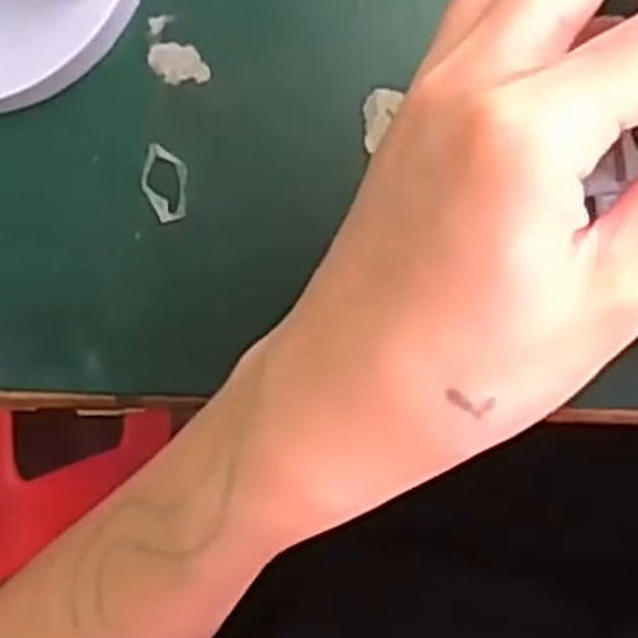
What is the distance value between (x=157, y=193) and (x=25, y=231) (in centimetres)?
3.9

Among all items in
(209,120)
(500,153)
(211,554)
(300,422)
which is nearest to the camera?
(500,153)

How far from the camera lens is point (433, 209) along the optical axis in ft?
0.645

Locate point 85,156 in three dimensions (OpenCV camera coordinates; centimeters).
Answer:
(-6.4, -4.5, 27.4)

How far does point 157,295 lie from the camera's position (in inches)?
10.76

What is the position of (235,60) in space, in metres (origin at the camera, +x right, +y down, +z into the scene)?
(-0.023, -0.070, 0.270)

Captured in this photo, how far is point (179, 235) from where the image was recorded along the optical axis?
27.2 centimetres

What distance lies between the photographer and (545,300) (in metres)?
0.199

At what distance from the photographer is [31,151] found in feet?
0.903

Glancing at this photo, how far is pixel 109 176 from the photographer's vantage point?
0.274 meters

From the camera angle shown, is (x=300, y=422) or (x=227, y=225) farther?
(x=227, y=225)

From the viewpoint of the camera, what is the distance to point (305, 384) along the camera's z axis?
0.720 ft

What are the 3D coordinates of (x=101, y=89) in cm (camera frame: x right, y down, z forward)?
(-5.9, -6.2, 27.1)

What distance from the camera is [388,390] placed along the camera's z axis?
0.206 metres

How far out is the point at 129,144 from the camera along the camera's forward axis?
0.893 ft

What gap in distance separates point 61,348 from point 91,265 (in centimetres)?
2.4

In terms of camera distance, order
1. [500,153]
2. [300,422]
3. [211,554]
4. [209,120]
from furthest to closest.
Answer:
[209,120], [211,554], [300,422], [500,153]

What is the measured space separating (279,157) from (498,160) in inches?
3.77

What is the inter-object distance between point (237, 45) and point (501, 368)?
0.121 m

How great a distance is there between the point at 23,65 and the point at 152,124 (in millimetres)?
37

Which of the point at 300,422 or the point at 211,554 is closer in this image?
the point at 300,422

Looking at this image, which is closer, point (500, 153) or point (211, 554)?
point (500, 153)

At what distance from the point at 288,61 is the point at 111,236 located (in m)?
0.067
